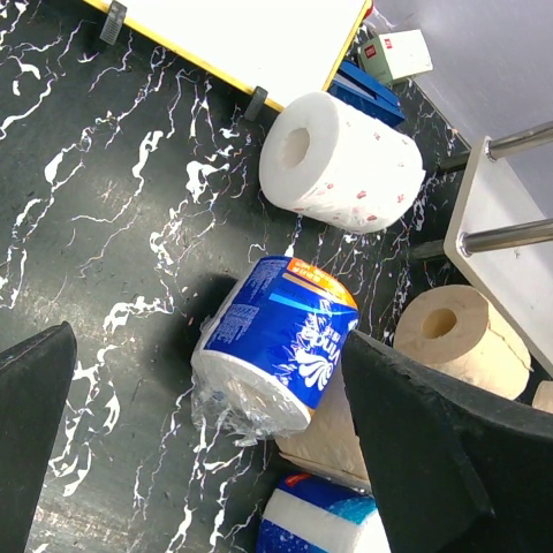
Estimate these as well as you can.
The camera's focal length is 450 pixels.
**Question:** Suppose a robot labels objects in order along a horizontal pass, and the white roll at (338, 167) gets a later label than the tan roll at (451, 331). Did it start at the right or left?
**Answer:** right

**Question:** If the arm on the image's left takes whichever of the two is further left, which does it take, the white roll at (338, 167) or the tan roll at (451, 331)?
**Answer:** the white roll

